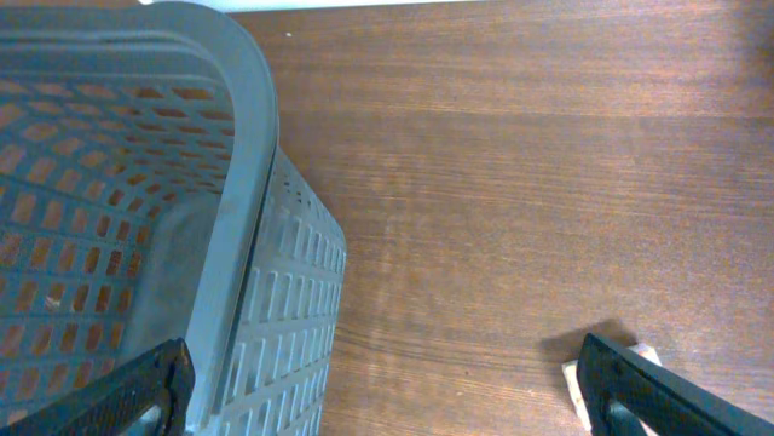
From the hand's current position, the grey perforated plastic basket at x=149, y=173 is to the left.
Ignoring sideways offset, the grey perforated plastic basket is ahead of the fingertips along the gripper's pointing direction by 29.5 cm.
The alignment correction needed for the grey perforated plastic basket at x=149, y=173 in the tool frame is 23.7 cm to the left and 5.7 cm down.
